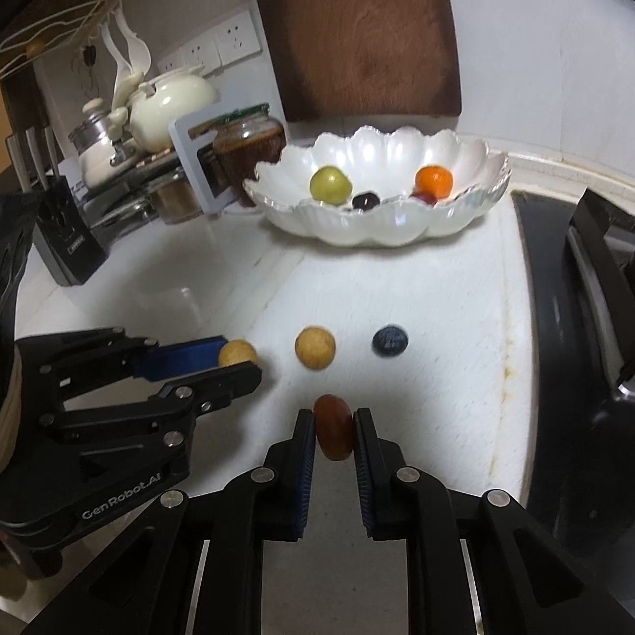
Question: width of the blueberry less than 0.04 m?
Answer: yep

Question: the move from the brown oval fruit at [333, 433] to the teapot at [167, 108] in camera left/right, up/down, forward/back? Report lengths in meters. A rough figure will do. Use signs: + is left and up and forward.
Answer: [0.25, 0.38, 0.19]

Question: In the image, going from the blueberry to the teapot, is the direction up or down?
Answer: up

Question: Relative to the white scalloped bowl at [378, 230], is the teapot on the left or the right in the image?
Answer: left

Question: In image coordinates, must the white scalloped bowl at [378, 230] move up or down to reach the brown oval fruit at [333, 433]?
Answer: down

